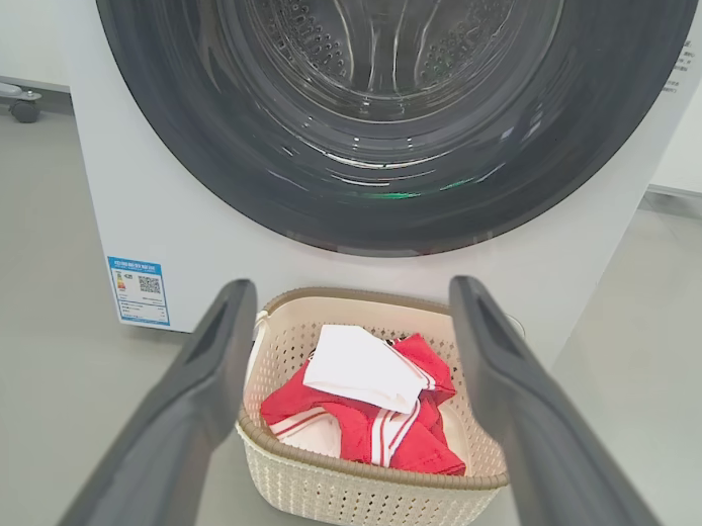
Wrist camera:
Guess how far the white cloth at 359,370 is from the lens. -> Around 50.9 cm.
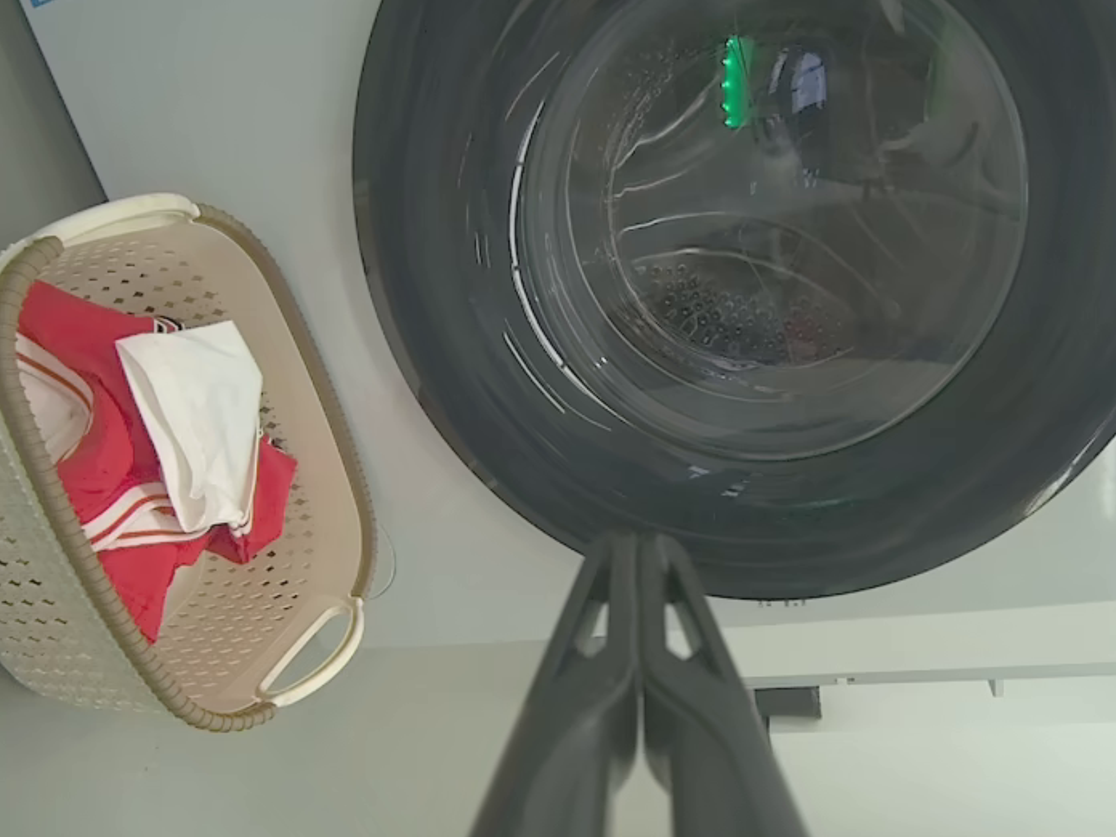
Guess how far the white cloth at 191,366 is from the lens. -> Around 45.3 cm.
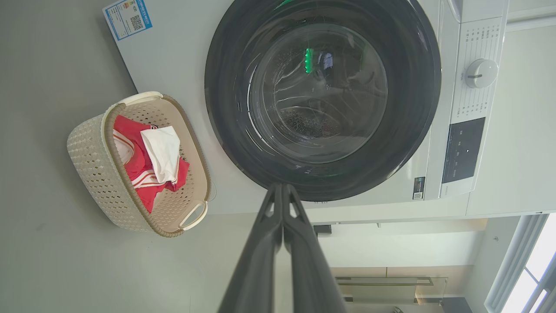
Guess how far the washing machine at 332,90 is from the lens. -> Around 50.4 cm.
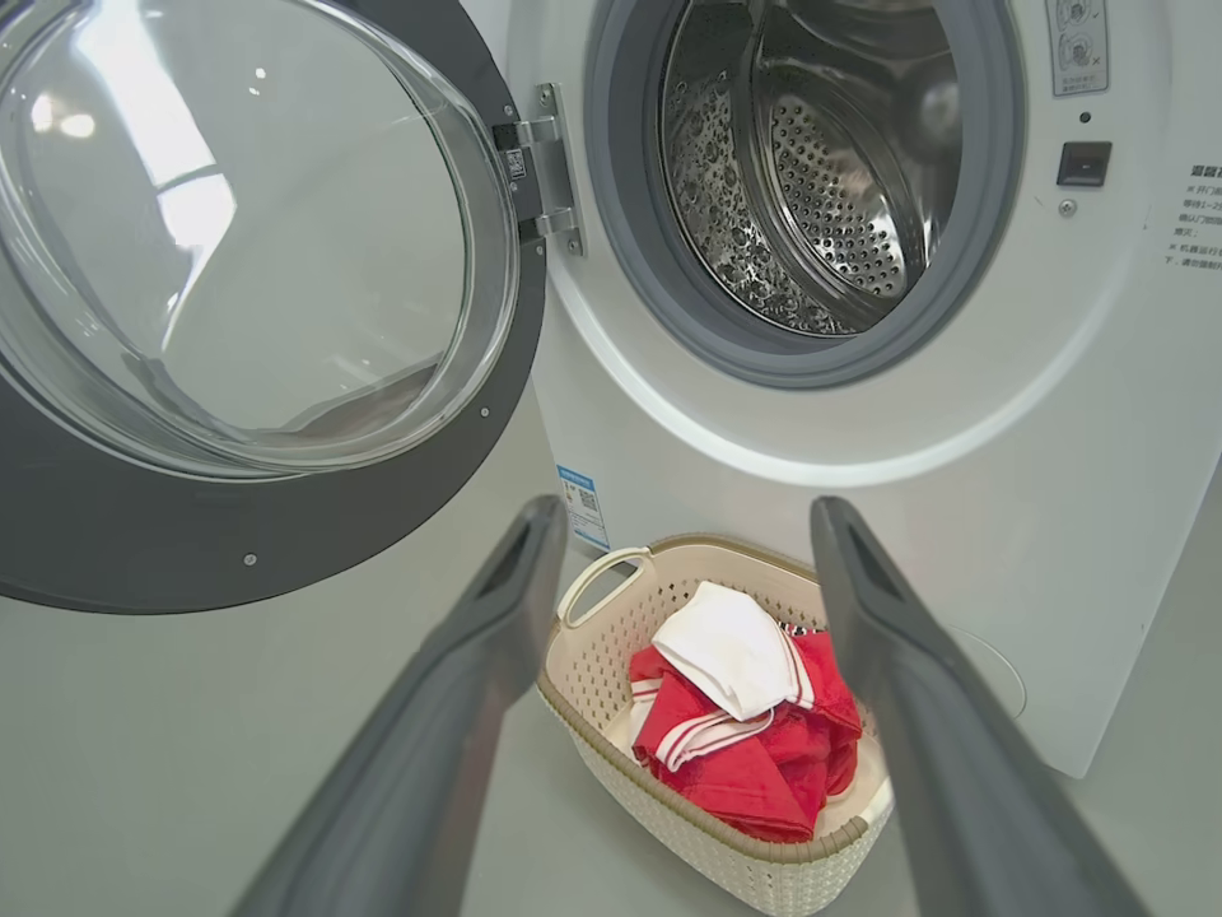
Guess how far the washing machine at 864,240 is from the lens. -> Around 78.0 cm.
